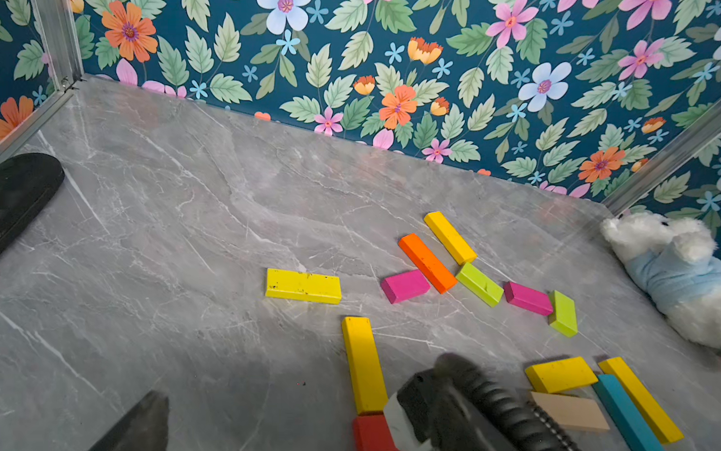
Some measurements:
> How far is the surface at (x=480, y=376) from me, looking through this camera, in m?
0.113 m.
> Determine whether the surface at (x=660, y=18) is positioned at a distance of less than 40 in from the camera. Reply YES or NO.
YES.
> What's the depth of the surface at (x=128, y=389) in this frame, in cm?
25.4 cm.
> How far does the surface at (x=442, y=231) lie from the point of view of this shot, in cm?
54.0 cm.
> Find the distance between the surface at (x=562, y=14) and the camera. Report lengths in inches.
23.2 in.
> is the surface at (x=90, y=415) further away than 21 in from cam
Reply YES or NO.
NO.
